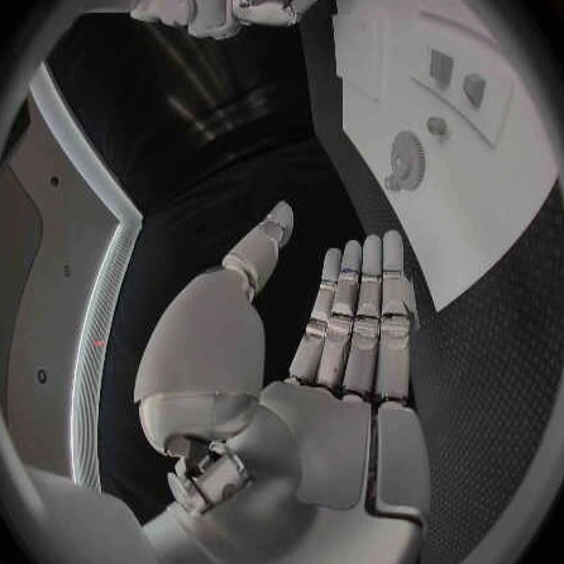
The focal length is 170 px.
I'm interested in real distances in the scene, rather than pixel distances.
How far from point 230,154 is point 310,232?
0.90m

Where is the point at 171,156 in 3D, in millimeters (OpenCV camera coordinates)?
(-897, -829, 1078)

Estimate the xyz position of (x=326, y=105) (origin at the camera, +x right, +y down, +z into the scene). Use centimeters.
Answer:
(12.9, -40.2, 38.0)

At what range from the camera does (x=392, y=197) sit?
23.3 cm

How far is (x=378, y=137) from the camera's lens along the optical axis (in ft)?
0.71

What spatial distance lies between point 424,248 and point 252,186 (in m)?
1.27

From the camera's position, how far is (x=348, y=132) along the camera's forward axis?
1.055 feet

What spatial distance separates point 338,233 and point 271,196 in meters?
0.52

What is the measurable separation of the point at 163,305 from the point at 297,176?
49.00 inches

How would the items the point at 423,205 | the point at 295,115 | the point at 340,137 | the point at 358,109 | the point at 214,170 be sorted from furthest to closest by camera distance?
1. the point at 214,170
2. the point at 295,115
3. the point at 340,137
4. the point at 358,109
5. the point at 423,205

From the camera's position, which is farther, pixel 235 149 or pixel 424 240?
pixel 235 149

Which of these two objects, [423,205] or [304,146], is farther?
[304,146]

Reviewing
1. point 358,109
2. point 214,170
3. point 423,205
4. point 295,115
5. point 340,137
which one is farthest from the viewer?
point 214,170

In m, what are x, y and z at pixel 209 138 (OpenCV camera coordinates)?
(-0.559, -0.896, 1.081)

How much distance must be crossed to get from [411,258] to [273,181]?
3.862ft

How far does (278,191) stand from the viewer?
45.91 inches

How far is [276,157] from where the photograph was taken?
1.30 m

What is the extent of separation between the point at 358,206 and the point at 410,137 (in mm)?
275

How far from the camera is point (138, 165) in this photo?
100.4cm

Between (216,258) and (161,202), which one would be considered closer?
(216,258)

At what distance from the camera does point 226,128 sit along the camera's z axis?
105.7 cm

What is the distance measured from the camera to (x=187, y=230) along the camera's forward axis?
49.17 inches

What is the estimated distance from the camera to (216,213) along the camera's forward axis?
1.23 meters
